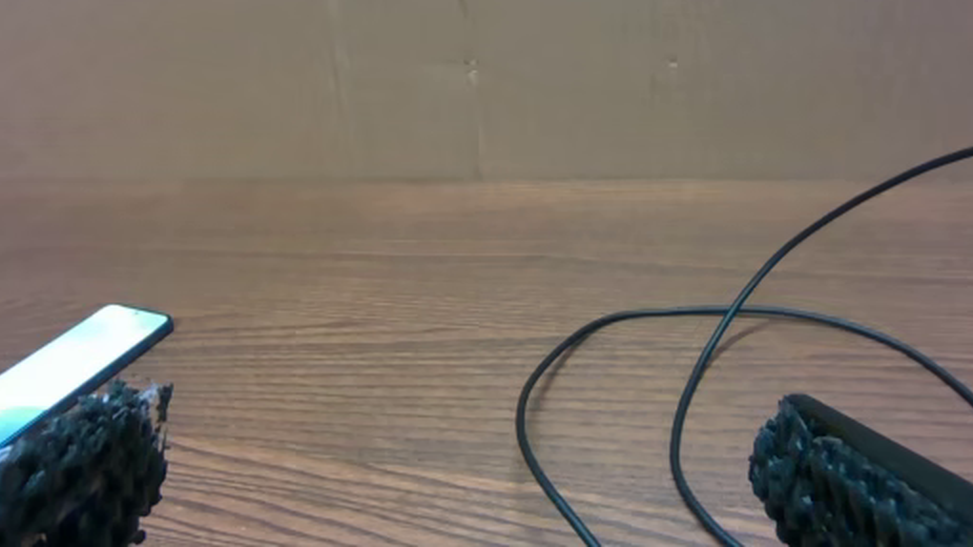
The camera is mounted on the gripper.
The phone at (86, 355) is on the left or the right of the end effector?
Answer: Left for the phone at (86, 355).
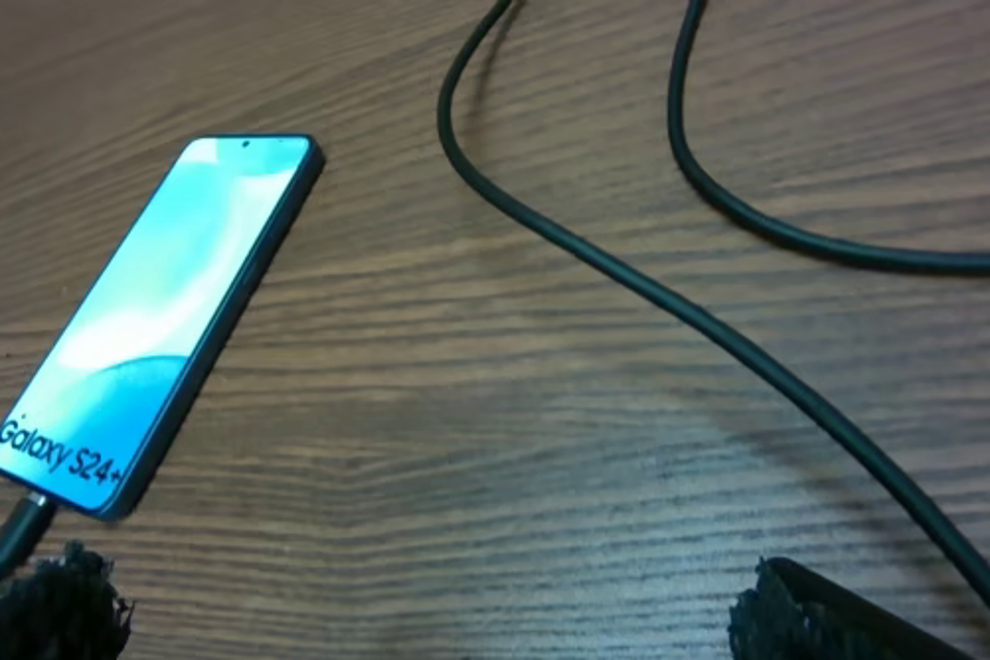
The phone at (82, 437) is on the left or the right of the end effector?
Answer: Left for the phone at (82, 437).
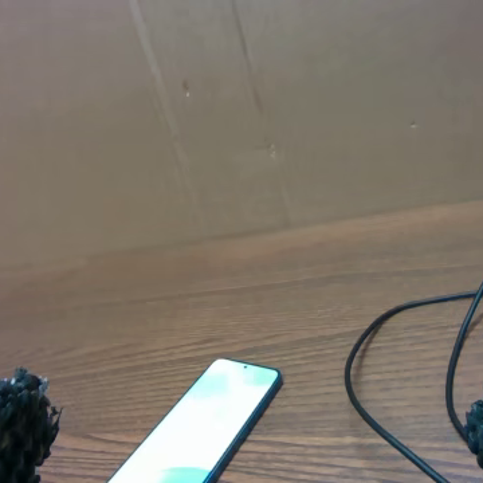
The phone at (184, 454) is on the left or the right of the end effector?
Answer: Left for the phone at (184, 454).
